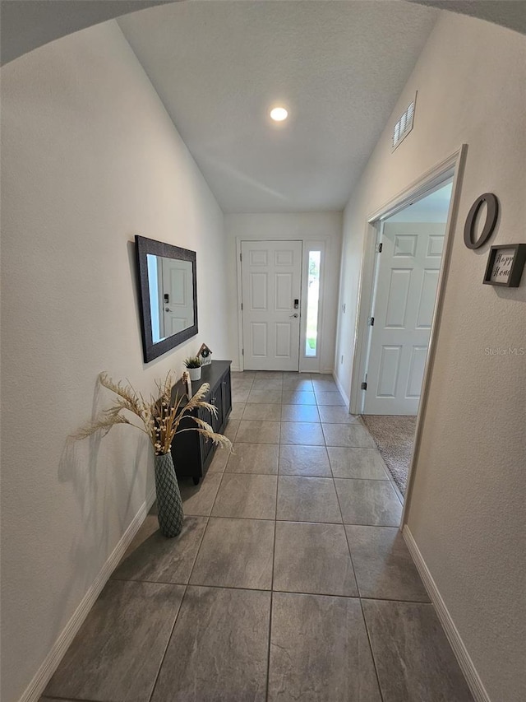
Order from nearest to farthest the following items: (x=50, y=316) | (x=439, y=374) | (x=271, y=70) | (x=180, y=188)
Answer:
(x=50, y=316), (x=439, y=374), (x=271, y=70), (x=180, y=188)

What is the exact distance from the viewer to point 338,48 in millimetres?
1479

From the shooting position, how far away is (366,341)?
290cm

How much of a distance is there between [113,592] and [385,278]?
298cm

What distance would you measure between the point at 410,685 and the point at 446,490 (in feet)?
2.32

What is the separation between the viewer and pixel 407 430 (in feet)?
8.96

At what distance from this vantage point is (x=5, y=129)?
825 mm

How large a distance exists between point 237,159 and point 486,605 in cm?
324

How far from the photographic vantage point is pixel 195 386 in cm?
220

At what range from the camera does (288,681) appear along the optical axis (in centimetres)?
103

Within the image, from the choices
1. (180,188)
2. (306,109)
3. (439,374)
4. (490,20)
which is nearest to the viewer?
(490,20)

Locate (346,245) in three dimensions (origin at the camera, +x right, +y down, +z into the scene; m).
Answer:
(1.09, -1.38, 3.63)

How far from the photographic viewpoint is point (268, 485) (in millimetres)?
2031

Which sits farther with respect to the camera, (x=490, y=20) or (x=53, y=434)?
(x=53, y=434)

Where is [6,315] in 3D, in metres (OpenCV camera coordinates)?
(-0.78, -0.11, 0.85)

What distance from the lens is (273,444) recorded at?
2525 millimetres

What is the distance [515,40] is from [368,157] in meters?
1.83

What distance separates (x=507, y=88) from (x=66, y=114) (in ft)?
5.14

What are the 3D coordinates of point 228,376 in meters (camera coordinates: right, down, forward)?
(-0.37, 0.27, 2.91)

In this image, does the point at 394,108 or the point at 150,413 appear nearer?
the point at 150,413

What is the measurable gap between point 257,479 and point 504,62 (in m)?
2.41

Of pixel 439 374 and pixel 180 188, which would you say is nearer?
pixel 439 374

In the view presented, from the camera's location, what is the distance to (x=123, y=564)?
146 centimetres
